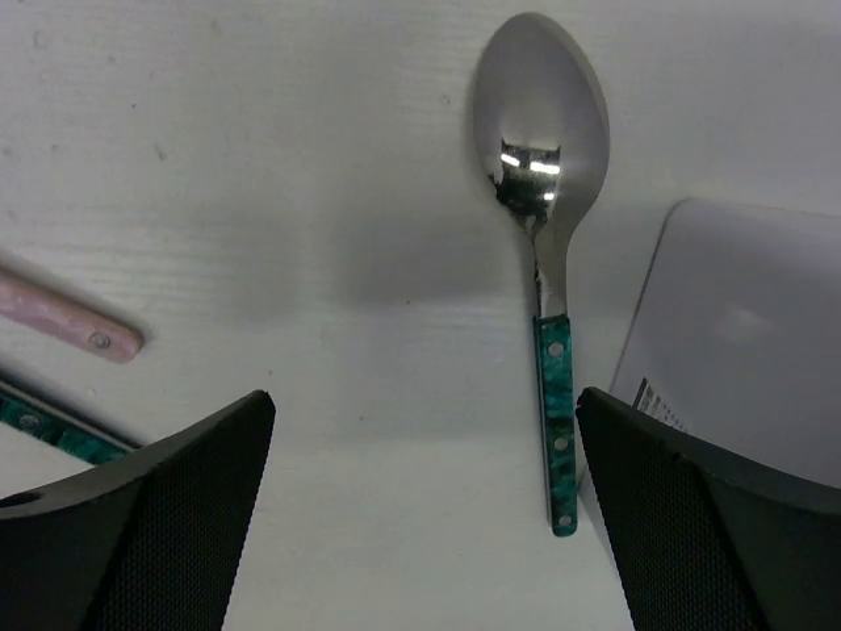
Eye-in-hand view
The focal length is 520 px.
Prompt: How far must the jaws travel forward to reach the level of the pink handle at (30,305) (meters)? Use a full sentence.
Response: The approach-axis offset between the TCP and the pink handle at (30,305) is 0.033 meters.

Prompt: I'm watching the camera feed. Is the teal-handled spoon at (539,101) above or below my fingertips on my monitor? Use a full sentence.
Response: In the photo, the teal-handled spoon at (539,101) is above the fingertips.

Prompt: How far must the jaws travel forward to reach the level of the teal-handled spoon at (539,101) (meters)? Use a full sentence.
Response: The approach-axis offset between the TCP and the teal-handled spoon at (539,101) is 0.077 meters.

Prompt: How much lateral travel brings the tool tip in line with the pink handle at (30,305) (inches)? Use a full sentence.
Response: To be in line with the pink handle at (30,305), the fingertips should slide 5.3 inches to the left.

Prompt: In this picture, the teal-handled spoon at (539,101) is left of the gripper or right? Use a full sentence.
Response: Measured against the claw, the teal-handled spoon at (539,101) lies right.

